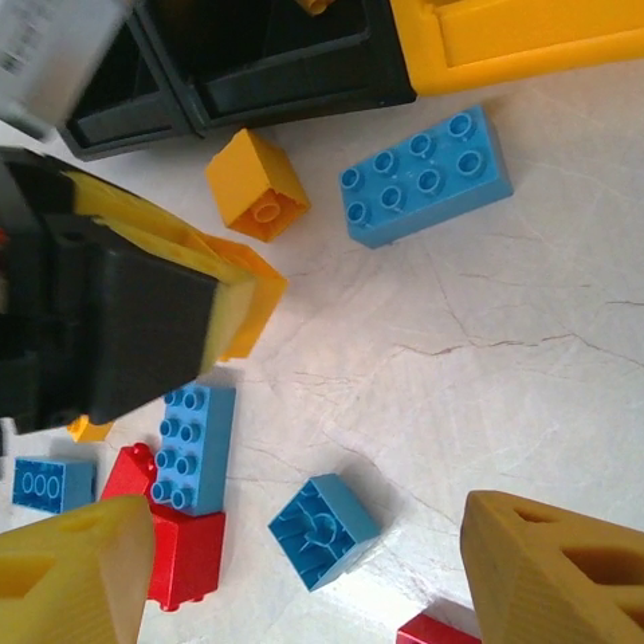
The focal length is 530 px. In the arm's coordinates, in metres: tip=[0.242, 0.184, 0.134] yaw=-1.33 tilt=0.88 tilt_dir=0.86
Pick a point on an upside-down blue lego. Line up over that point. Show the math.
Upside-down blue lego: pixel (324, 530)
Spot straight below the gripper: (502, 477)
Error right in the image ≈ -0.072 m
Error up in the image ≈ -0.022 m
Image right, in the arm's axes = (cos(yaw), sin(yaw)) = (cos(-1.33), sin(-1.33)) = (0.238, -0.971)
Image up, in the arm's axes = (-sin(yaw), cos(yaw)) = (0.971, 0.238)
Move = error right × image right + error up × image up = -0.072 × (0.238, -0.971) + (-0.022) × (0.971, 0.238) = (-0.038, 0.065) m
Goal = tip + move = (0.242, 0.184) + (-0.038, 0.065) = (0.204, 0.249) m
Length of the move = √((-0.038)² + 0.065²) = 0.075 m
Lined up before the move (within 0.02 m)? 0.075 ≥ 0.02, so no
